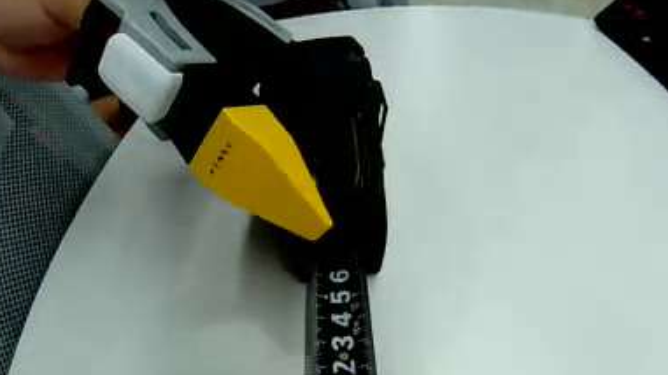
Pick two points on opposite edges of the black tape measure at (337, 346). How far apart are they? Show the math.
Physical span ≈ 2.2 cm
Opposite edges: (309, 350), (372, 343)
Apparent span = √((372 - 309)² + (350 - 343)²) = 63 px
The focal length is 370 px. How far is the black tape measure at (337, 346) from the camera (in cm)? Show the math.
Depth = focal length · physical span / apparent span = 370 · 2.2 / 63 = 12.9 cm
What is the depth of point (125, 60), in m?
0.10
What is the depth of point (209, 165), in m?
0.12
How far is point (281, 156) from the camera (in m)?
0.12
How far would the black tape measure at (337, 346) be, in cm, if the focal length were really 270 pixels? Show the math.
Depth = focal length · physical span / apparent span = 270 · 2.2 / 63 = 9.4 cm
